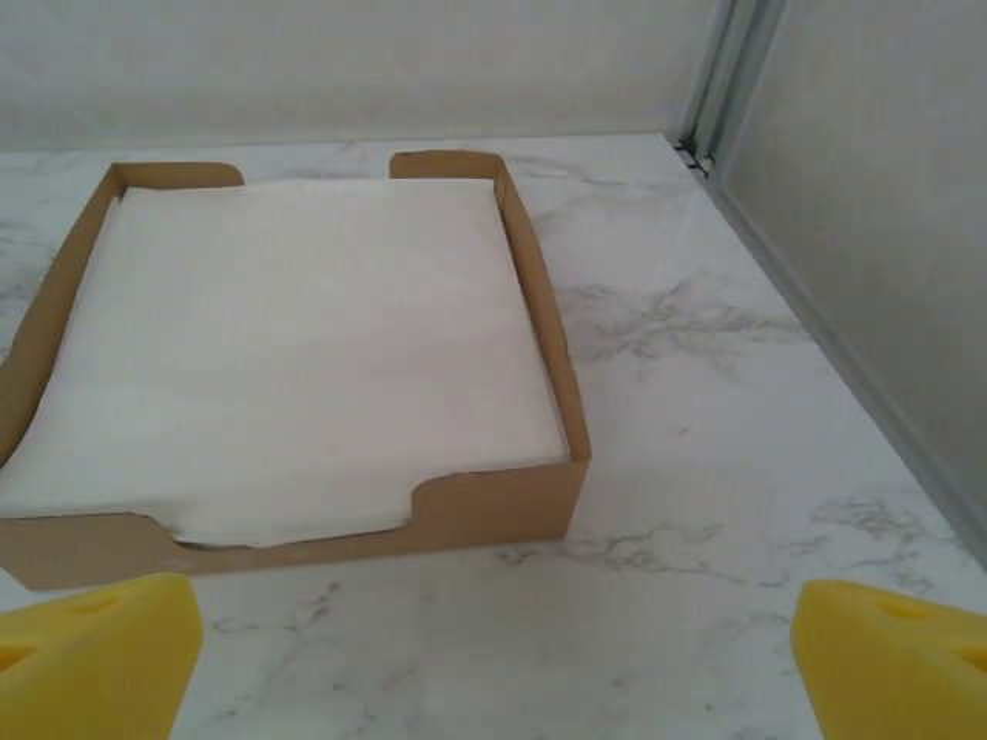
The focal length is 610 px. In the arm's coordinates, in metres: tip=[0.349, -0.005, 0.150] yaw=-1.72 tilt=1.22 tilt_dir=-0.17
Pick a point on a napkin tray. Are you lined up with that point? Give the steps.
Napkin tray: at (494, 507)
Going straight down, the gripper lands: below the picture
Gap right in the picture ≈ 0.004 m
Gap up in the picture ≈ 0.080 m
Picture right, in the arm's axes = (cos(yaw), sin(yaw)) = (cos(-1.72), sin(-1.72)) = (-0.149, -0.989)
Picture up, in the arm's axes = (-sin(yaw), cos(yaw)) = (0.989, -0.149)
Move = gap right × picture right + gap up × picture up = 0.004 × (-0.149, -0.989) + 0.080 × (0.989, -0.149) = (0.079, -0.016) m
Target = tip + move = (0.349, -0.005) + (0.079, -0.016) = (0.428, -0.021) m
Length of the move = √(0.079² + (-0.016)²) = 0.081 m
Lined up (within 0.02 m)? 0.081 ≥ 0.02, so no
